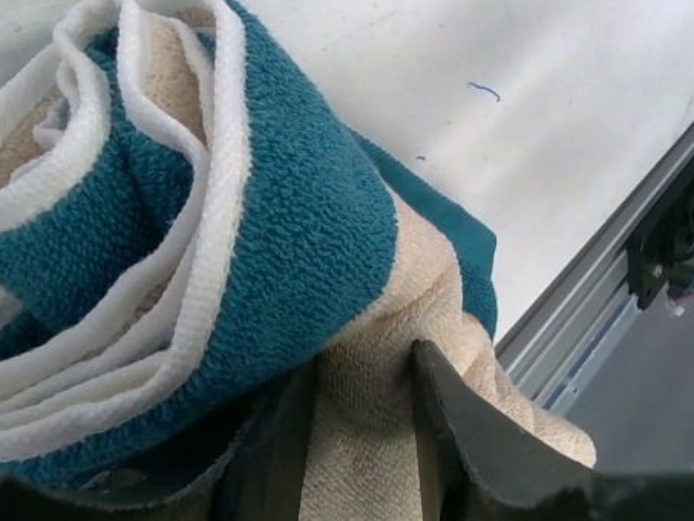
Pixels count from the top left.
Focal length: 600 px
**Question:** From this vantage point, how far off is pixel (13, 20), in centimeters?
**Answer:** Approximately 13.1 centimeters

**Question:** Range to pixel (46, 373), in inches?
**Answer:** Approximately 3.6 inches

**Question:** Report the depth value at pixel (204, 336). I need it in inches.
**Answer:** Approximately 3.5 inches

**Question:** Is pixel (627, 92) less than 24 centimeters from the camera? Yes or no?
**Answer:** No

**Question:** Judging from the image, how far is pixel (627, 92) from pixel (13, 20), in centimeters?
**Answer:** Approximately 31.1 centimeters

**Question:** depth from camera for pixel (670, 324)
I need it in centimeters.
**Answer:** Approximately 50.5 centimeters

